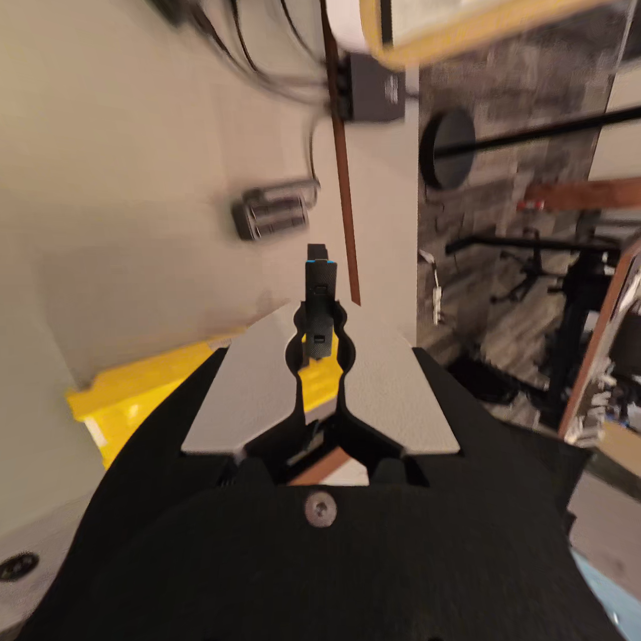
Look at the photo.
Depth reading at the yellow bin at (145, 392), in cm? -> Roughly 23.3 centimetres
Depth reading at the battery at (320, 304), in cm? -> Roughly 13.4 centimetres
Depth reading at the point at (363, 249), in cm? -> Roughly 45.7 centimetres
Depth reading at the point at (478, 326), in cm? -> Roughly 231.7 centimetres
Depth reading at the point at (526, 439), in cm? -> Roughly 86.9 centimetres
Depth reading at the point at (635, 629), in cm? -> Roughly 429.7 centimetres
